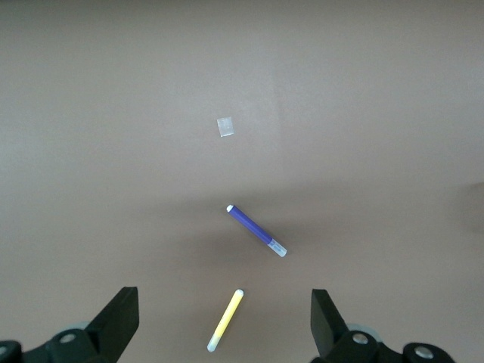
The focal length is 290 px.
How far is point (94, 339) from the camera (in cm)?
11.2
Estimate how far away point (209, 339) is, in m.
0.557
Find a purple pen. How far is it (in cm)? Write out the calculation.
Position in the image: (232, 209)
Endpoints: (227, 206), (285, 254)
Span in the image = √((285 − 227)² + (254 − 206)²) = 75 px
Real span ≈ 13.6 cm
Distance = focal length × real span ÷ span in the image = 290 × 13.6 ÷ 75 = 52.6 cm
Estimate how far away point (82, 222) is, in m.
0.527
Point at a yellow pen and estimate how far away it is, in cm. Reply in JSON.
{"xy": [236, 299], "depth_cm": 53.4}
